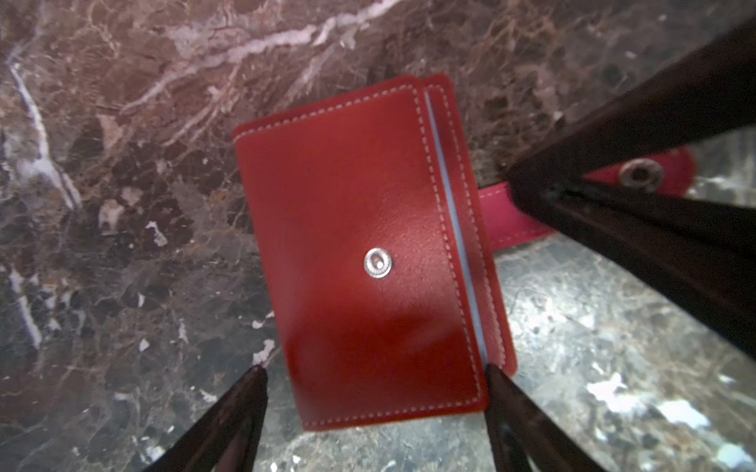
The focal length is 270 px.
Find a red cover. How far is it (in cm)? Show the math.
Location: (347, 181)
Edge pixels: (268, 285), (486, 232)
Apparent size = √((486 − 268)² + (285 − 232)²) = 224 px
Real size ≈ 7.8 cm
Distance = focal length × real size / apparent size = 270 × 7.8 / 224 = 9.4 cm
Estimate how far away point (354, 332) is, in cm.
8.9
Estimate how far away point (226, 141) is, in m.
0.112
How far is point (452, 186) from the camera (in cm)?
9.2
